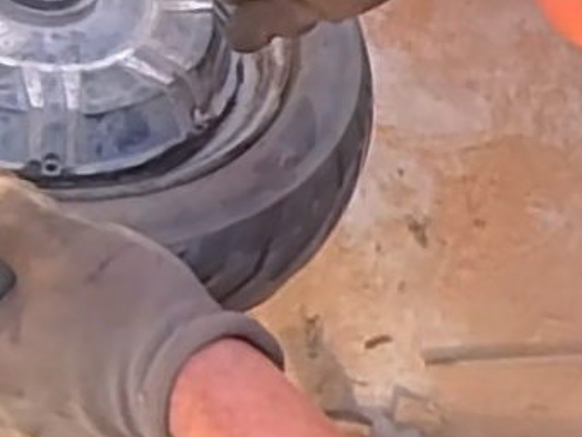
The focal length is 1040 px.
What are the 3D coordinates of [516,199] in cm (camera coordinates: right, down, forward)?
(14.3, -1.3, 68.4)

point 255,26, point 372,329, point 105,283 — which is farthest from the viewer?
point 372,329

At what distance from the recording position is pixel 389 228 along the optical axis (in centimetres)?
67.3

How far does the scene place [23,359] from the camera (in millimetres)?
391

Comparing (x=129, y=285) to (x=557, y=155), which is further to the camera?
(x=557, y=155)

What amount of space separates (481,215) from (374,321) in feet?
0.321

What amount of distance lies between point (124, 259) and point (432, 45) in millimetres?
370

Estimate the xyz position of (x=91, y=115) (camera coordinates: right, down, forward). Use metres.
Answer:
(-0.091, -0.047, 0.469)

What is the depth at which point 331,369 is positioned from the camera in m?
0.652

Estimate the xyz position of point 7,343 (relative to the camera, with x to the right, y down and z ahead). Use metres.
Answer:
(-0.107, 0.048, 0.390)

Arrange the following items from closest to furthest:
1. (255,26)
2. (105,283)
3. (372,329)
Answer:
(105,283) < (255,26) < (372,329)

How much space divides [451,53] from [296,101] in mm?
221

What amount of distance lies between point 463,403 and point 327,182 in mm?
234

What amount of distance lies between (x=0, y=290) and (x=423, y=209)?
0.338 m

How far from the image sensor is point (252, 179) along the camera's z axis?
0.471m

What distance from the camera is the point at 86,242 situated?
388mm

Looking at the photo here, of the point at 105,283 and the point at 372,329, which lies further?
the point at 372,329

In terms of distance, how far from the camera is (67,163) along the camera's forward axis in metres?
0.464

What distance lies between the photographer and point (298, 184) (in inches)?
18.66

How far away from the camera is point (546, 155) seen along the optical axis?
0.688m

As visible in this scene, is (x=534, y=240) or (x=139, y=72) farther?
(x=534, y=240)

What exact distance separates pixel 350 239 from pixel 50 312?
0.310 metres

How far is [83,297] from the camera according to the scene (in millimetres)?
385
